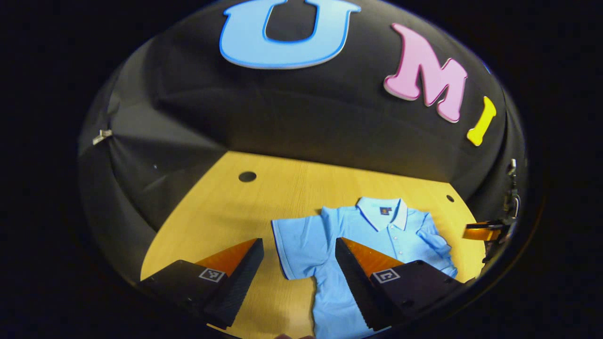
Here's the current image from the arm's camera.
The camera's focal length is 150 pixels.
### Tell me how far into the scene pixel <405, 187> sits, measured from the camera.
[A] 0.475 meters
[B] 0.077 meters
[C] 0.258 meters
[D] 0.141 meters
A

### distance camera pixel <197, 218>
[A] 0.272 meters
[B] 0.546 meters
A

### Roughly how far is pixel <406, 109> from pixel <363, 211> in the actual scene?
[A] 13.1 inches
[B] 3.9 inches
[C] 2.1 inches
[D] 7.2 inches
A

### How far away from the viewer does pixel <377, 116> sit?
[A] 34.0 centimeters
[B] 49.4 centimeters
A

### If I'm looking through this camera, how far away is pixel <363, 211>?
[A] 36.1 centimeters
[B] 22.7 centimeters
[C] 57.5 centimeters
A

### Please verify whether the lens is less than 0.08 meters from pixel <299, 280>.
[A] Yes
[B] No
B

